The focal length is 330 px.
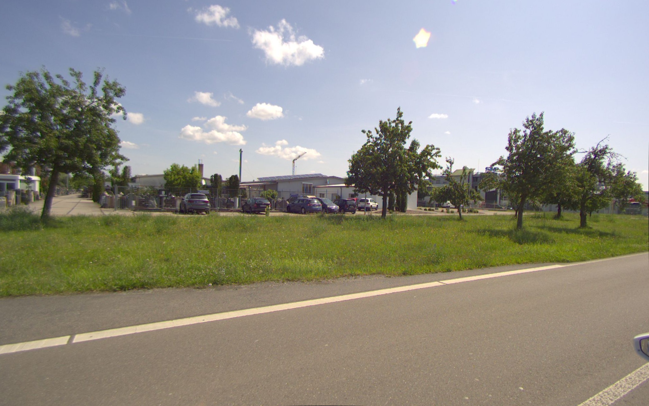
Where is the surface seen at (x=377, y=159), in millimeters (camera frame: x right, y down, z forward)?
(2957, -2570, 19512)

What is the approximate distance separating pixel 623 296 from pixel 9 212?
18623 mm

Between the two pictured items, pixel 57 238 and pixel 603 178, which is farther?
pixel 603 178

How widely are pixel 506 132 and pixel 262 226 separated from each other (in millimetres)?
13448

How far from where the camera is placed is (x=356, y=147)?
20.7 meters

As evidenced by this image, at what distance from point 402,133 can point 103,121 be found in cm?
1512

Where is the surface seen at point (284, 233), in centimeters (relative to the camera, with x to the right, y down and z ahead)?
(-157, 100, 1241)

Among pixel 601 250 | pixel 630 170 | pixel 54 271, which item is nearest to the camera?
pixel 54 271

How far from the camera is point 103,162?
12612 millimetres

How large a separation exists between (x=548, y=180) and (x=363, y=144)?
1014 centimetres

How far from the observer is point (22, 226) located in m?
10.4

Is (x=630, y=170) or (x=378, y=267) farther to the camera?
(x=630, y=170)

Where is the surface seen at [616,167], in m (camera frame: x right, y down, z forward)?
(17.32, -2.19, 19.94)

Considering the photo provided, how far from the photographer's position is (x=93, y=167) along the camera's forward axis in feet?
38.3

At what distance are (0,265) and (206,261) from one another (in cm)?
386

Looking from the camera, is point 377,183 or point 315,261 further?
point 377,183

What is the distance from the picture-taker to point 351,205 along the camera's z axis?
35805 mm

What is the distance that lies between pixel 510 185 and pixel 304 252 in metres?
11.5

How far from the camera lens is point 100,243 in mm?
8880

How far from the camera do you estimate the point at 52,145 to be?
10.8m

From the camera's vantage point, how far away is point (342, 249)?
9.89m

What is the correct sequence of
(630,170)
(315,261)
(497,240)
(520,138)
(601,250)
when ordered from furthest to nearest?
(630,170)
(520,138)
(497,240)
(601,250)
(315,261)

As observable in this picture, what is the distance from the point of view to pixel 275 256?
28.5 ft
